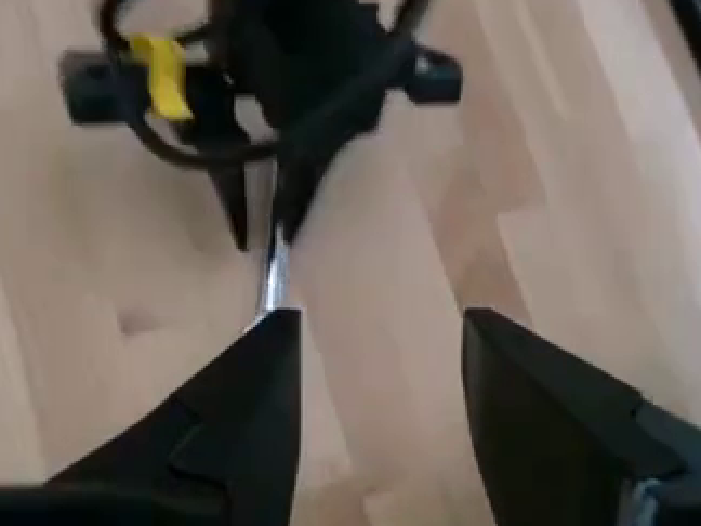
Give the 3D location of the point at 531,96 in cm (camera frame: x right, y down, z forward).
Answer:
(12.3, -11.5, 48.3)

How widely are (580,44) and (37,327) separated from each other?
413 millimetres

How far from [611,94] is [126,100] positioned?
1.231 feet

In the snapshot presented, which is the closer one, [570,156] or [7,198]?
[7,198]

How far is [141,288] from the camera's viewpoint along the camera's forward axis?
1.148 feet

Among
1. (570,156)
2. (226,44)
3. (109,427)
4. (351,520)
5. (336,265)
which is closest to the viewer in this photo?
(226,44)

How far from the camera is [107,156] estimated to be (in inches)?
14.05

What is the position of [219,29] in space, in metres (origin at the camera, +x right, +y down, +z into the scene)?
(-0.055, -0.097, 0.286)

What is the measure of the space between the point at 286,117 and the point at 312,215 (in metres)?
0.14

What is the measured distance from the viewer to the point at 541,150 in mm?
476

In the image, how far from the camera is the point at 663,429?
69mm

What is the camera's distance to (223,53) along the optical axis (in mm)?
290

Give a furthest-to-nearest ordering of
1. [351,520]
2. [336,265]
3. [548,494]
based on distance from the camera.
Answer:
[336,265]
[351,520]
[548,494]

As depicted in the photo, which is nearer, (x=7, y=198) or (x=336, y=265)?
(x=7, y=198)

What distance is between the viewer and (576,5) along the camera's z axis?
1.711 feet

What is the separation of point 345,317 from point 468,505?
123mm

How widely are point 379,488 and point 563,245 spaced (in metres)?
0.20

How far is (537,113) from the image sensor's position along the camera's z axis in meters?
0.48

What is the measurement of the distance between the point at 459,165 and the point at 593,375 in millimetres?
374

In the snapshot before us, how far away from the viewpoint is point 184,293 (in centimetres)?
35.8

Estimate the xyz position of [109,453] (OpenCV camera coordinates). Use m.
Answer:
(-0.022, 0.017, 0.063)

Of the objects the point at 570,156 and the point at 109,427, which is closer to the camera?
the point at 109,427

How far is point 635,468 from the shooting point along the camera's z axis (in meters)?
0.06
